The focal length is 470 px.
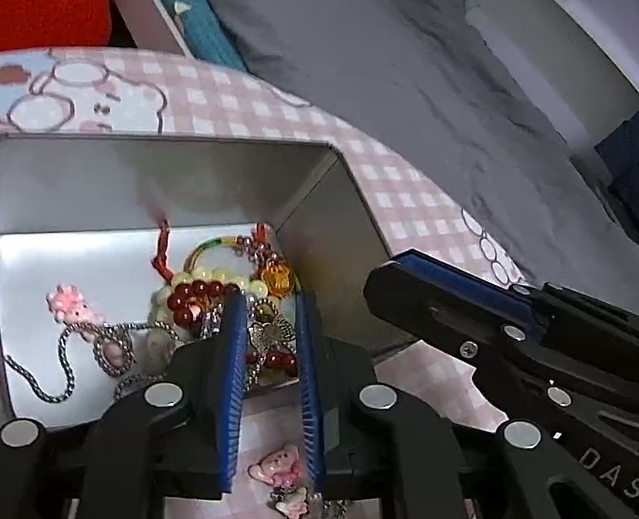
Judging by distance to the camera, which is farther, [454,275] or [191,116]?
[191,116]

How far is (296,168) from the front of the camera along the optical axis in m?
0.204

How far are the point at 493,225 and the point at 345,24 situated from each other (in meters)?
0.509

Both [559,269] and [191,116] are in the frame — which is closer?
[191,116]

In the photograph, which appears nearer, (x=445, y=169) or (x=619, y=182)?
(x=445, y=169)

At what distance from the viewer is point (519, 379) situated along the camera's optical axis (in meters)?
0.111

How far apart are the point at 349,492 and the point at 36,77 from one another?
0.246m

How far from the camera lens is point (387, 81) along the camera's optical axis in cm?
85.6

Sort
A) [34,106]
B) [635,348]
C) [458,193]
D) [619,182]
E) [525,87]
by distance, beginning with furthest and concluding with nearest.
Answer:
[525,87]
[619,182]
[458,193]
[34,106]
[635,348]

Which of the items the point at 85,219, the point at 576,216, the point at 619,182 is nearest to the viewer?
the point at 85,219

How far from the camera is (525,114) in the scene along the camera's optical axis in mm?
1132

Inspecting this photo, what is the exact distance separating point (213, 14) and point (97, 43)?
0.380 meters

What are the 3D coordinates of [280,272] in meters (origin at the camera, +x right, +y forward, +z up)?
(-0.018, 0.226, -0.006)

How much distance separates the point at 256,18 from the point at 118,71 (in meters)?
0.628

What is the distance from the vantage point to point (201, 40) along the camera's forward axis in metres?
0.772

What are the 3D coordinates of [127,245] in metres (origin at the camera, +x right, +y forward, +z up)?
(-0.084, 0.196, 0.005)

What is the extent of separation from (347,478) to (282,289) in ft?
0.503

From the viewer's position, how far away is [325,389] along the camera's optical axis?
3.38 inches

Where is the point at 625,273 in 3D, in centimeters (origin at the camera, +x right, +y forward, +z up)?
(72.3, 94.7, -6.0)

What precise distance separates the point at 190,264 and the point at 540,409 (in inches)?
6.16

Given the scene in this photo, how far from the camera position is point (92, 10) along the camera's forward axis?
0.870 meters

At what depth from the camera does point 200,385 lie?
8.6 cm

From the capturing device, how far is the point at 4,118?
7.34 inches
